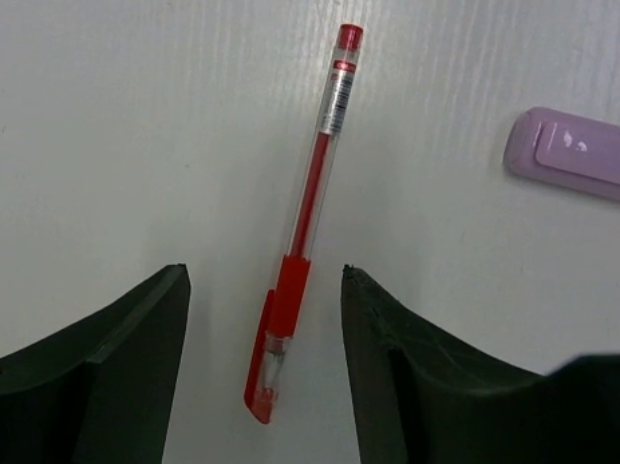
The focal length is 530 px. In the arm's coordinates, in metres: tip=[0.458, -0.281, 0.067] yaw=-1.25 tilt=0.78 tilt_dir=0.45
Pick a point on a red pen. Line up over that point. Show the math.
Red pen: pixel (304, 210)
Where the gripper would land: (281, 253)
Error right in the picture ~ 0.009 m
Error up in the picture ~ 0.016 m
Picture right, in the arm's axes = (cos(yaw), sin(yaw)) = (cos(-1.25), sin(-1.25)) = (0.315, -0.949)
Picture up, in the arm's axes = (-sin(yaw), cos(yaw)) = (0.949, 0.315)
Move = error right * picture right + error up * picture up = 0.009 * (0.315, -0.949) + 0.016 * (0.949, 0.315) = (0.018, -0.004) m
Goal = tip + move = (0.458, -0.281) + (0.018, -0.004) = (0.476, -0.285) m
Length of the move = sqrt(0.018**2 + (-0.004)**2) = 0.018 m
Lined up before the move (within 0.02 m)? 0.018 < 0.02, so yes
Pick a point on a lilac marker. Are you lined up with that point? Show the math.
Lilac marker: pixel (605, 154)
Where the gripper would land: (281, 253)
Error right in the picture ~ 0.107 m
Error up in the picture ~ 0.035 m
Picture right, in the arm's axes = (cos(yaw), sin(yaw)) = (cos(-1.25), sin(-1.25)) = (0.315, -0.949)
Picture up, in the arm's axes = (-sin(yaw), cos(yaw)) = (0.949, 0.315)
Move = error right * picture right + error up * picture up = 0.107 * (0.315, -0.949) + 0.035 * (0.949, 0.315) = (0.067, -0.091) m
Goal = tip + move = (0.458, -0.281) + (0.067, -0.091) = (0.525, -0.372) m
Length of the move = sqrt(0.067**2 + (-0.091)**2) = 0.113 m
Lined up (within 0.02 m)? 0.113 >= 0.02, so no
